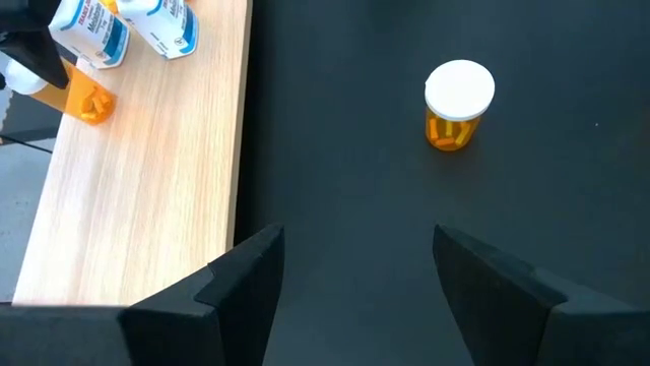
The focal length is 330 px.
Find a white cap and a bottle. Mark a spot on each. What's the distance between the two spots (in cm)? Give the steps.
White cap: at (459, 86), depth ≈ 22.4 cm
Bottle: at (164, 19), depth ≈ 27.7 cm
Gap across the image ≈ 24.1 cm
Depth gap = 27.7 − 22.4 = 5.3 cm
Straight-line distance = √(gap across the image² + depth gap²) = √(24.1² + 5.3²) = 24.7 cm
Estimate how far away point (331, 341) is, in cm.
25.6
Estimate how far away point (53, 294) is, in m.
0.27
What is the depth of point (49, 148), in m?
1.57
